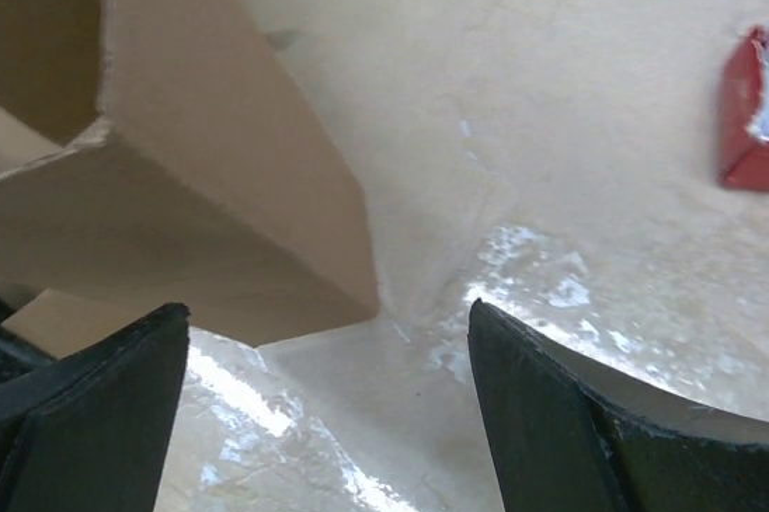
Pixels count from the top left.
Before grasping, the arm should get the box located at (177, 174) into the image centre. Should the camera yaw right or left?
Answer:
left
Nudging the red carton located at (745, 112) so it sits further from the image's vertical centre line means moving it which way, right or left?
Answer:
right
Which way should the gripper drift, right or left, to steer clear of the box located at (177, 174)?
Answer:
right
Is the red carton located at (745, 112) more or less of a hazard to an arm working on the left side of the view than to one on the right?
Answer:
less
